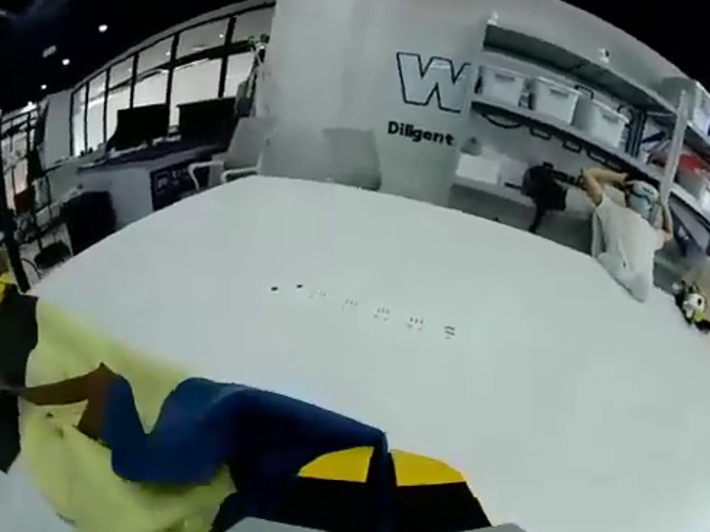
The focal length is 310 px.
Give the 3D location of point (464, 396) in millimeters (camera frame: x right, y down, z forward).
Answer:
(106, 125, 261)

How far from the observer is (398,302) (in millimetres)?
393

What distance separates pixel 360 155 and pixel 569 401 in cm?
185.3

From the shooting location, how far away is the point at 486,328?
14.26 inches

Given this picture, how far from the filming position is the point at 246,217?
2.041ft

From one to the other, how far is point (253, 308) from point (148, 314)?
14.2 centimetres

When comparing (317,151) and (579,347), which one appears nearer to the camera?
(579,347)

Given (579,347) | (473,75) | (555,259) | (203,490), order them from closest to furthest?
(203,490) < (579,347) < (555,259) < (473,75)

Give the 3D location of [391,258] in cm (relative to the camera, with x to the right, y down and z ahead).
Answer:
(6.0, -1.4, 51.1)

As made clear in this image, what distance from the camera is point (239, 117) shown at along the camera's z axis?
2.12m

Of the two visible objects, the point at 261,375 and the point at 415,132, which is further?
the point at 415,132

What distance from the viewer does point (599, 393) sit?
0.26 metres

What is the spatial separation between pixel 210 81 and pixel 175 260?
359.8 centimetres

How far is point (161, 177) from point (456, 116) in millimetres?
2178

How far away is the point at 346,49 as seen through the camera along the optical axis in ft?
6.59

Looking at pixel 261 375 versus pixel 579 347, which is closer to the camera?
pixel 261 375

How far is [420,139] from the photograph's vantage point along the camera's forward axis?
2.28 meters

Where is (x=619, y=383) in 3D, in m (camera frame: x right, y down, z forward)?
(0.365, 0.148, 0.279)

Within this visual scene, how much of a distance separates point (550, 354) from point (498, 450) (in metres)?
0.18

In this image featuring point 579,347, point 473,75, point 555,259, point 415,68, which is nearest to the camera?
point 579,347

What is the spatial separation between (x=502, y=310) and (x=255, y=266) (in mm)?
371

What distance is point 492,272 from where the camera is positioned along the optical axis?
516 millimetres

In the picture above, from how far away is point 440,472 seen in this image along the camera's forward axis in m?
0.08
